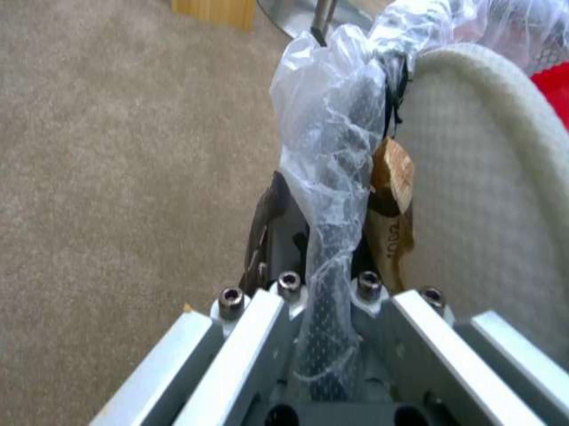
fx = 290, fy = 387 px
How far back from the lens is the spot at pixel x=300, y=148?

About 13.0 centimetres

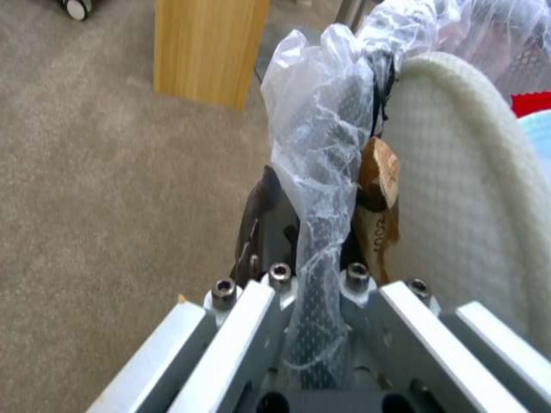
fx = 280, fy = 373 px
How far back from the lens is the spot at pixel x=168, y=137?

About 65.5 centimetres

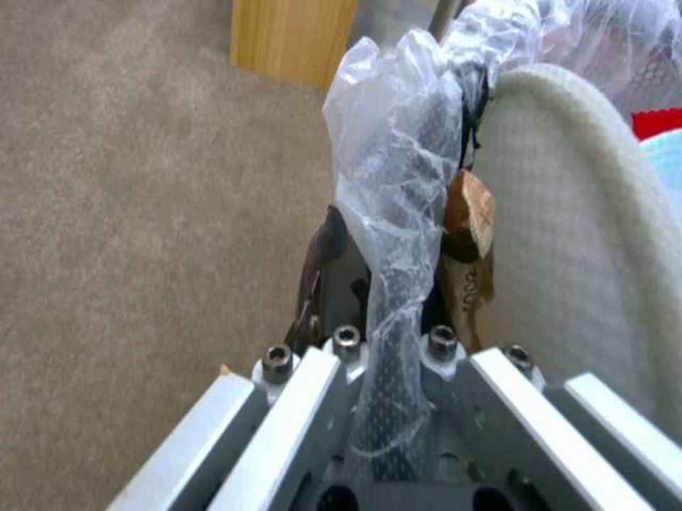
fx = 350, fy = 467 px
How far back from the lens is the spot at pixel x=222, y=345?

About 46.5 centimetres

